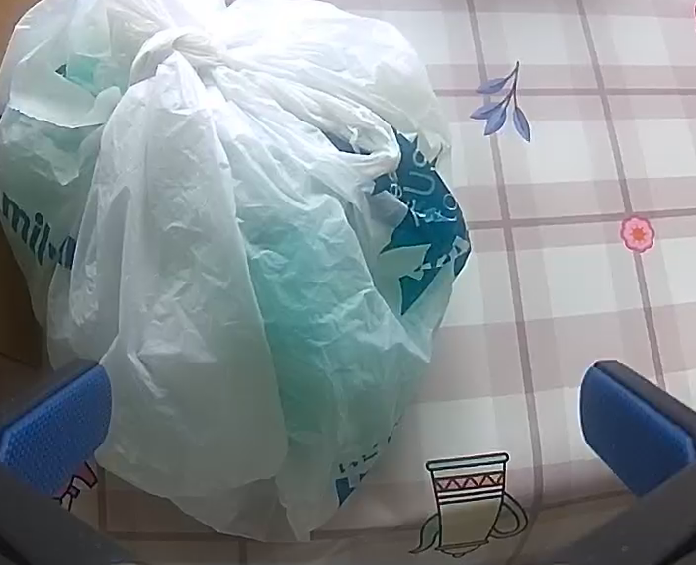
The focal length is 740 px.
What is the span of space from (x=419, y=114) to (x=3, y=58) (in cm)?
18.1

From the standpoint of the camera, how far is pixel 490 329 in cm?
38.3

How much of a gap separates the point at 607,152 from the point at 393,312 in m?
0.196

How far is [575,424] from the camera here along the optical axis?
1.220 feet

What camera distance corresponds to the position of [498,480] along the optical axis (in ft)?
1.196

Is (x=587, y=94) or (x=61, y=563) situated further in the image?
(x=587, y=94)

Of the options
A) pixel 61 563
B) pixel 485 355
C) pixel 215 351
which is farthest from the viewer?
pixel 485 355

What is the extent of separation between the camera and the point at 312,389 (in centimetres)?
26.2

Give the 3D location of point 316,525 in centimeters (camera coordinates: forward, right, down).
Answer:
(33.7, -1.4, 11.5)

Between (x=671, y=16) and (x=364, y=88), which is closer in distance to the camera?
(x=364, y=88)

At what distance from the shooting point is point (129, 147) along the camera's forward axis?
0.247m

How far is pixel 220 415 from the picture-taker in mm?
262

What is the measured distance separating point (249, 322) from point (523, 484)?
0.640 ft

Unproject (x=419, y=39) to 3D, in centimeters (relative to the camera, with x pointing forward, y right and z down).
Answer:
(42.9, 4.4, -14.6)

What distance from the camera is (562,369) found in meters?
0.380

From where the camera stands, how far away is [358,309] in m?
0.261

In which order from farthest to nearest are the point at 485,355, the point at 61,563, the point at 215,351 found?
the point at 485,355
the point at 215,351
the point at 61,563

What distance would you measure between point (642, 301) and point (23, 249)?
0.319m

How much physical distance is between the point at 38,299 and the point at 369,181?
0.171 meters

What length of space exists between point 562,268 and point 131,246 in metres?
0.241

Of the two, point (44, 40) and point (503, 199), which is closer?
point (44, 40)

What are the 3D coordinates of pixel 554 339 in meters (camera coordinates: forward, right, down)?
(0.384, 0.109, 0.031)

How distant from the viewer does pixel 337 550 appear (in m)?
0.364
